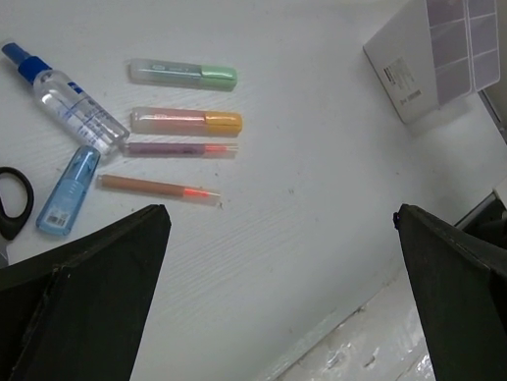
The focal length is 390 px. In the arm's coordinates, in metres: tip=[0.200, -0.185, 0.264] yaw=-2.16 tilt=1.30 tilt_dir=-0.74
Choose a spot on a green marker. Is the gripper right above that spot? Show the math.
Green marker: pixel (145, 71)
Spot straight below the gripper: (165, 277)
Error right in the image ≈ -0.047 m
Error up in the image ≈ 0.208 m
Image right, in the arm's axes = (cos(yaw), sin(yaw)) = (cos(-2.16), sin(-2.16)) = (-0.556, -0.831)
Image up, in the arm's axes = (-sin(yaw), cos(yaw)) = (0.831, -0.556)
Move = error right * image right + error up * image up = -0.047 * (-0.556, -0.831) + 0.208 * (0.831, -0.556) = (0.199, -0.077) m
Target = tip + move = (0.200, -0.185) + (0.199, -0.077) = (0.399, -0.262) m
Distance to move = sqrt(0.199^2 + (-0.077)^2) = 0.213 m
Lined up (within 0.02 m)? 0.213 >= 0.02, so no
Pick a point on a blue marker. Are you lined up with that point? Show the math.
Blue marker: pixel (63, 206)
Spot straight below the gripper: (165, 277)
Error right in the image ≈ -0.094 m
Error up in the image ≈ 0.053 m
Image right, in the arm's axes = (cos(yaw), sin(yaw)) = (cos(-2.16), sin(-2.16)) = (-0.556, -0.831)
Image up, in the arm's axes = (-sin(yaw), cos(yaw)) = (0.831, -0.556)
Move = error right * image right + error up * image up = -0.094 * (-0.556, -0.831) + 0.053 * (0.831, -0.556) = (0.096, 0.049) m
Target = tip + move = (0.200, -0.185) + (0.096, 0.049) = (0.296, -0.136) m
Distance to move = sqrt(0.096^2 + 0.049^2) = 0.108 m
Lined up (within 0.02 m)? 0.108 >= 0.02, so no
